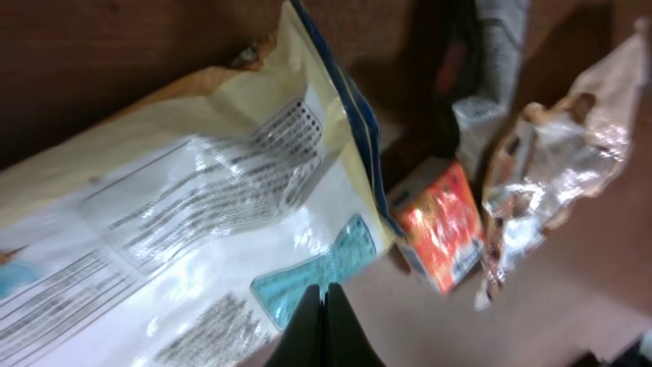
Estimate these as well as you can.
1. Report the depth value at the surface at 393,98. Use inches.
I'd estimate 7.3 in.
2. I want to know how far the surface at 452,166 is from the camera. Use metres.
The camera is 0.189 m from the surface at 452,166.
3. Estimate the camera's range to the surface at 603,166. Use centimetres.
26.0 cm from the camera.
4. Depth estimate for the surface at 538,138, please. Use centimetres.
Depth: 21.2 cm.
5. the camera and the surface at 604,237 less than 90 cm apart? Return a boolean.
true
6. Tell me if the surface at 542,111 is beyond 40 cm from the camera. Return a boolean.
false
